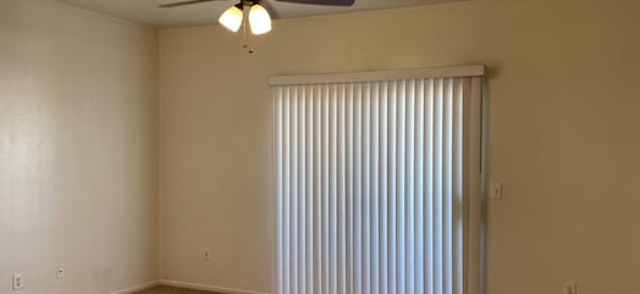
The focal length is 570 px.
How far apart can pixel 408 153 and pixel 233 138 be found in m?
1.70

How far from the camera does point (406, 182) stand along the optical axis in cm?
443

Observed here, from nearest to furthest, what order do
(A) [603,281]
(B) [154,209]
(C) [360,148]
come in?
(A) [603,281], (C) [360,148], (B) [154,209]

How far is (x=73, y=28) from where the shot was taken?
4.67 metres

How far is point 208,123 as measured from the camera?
5352 mm

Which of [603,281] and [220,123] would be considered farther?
[220,123]

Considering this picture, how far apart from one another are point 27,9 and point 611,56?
4.23 metres

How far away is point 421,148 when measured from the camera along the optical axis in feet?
14.3

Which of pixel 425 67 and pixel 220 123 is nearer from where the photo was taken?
pixel 425 67

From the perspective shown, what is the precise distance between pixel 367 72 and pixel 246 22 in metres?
1.16

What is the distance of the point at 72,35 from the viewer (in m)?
4.67

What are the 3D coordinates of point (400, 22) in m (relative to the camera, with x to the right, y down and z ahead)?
(0.64, -1.00, 4.53)

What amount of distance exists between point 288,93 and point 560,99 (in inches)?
85.7

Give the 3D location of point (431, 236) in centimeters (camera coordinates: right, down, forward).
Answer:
(87, 69, 435)

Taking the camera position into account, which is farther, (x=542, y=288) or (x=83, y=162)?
(x=83, y=162)

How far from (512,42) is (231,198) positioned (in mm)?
2786

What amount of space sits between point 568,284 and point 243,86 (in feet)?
10.3

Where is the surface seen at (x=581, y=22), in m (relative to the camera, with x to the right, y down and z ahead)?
(1.84, -0.88, 3.95)

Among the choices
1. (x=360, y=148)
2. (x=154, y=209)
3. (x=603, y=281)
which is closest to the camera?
(x=603, y=281)

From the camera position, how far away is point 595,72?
3913 mm

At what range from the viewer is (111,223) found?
199 inches

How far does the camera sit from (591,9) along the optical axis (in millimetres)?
3926

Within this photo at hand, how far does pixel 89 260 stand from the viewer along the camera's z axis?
15.9 feet
